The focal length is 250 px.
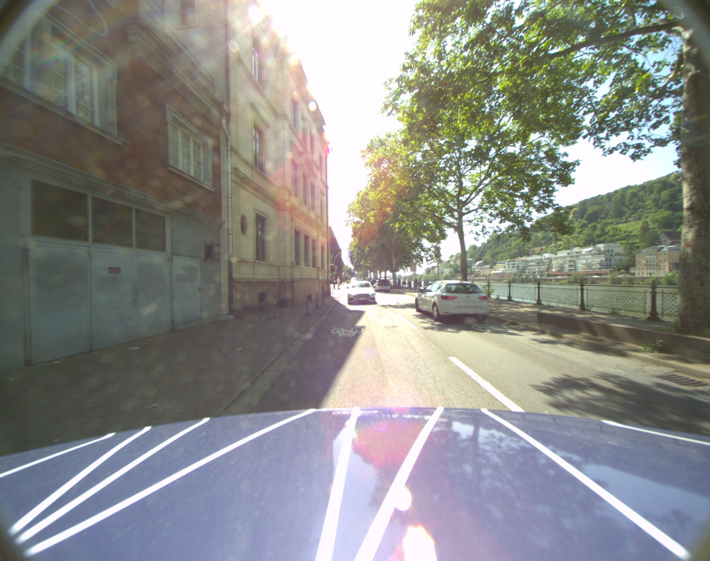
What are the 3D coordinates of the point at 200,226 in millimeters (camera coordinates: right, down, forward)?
(-5102, -1864, 8166)

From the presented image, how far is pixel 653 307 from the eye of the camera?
26.5 ft

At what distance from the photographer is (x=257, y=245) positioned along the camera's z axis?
11458 mm

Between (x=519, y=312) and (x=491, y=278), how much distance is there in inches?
475

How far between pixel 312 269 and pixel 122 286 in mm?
11981

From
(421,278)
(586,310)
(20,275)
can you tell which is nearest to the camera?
(20,275)

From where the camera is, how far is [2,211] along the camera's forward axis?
13.1 ft

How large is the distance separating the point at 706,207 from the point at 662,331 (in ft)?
9.28

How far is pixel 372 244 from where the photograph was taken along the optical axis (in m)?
47.1

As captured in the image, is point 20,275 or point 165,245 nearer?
point 20,275

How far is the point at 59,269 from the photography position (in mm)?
4709

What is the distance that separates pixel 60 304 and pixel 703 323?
12.9 metres

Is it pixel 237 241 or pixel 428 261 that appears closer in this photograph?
pixel 237 241

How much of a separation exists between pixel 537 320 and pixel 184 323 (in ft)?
36.4

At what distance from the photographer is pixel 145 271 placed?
638cm

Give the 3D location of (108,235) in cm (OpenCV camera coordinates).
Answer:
(-696, -135, 701)

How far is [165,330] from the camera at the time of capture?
6.88 metres

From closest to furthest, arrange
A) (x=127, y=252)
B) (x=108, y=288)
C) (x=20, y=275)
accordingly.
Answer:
(x=20, y=275), (x=108, y=288), (x=127, y=252)

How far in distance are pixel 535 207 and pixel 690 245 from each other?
445 inches

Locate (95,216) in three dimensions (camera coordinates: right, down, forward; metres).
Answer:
(-5.54, -1.41, 5.29)

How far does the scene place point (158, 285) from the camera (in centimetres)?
667

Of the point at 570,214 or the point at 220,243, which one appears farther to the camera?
the point at 570,214

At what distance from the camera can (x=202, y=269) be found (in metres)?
8.23
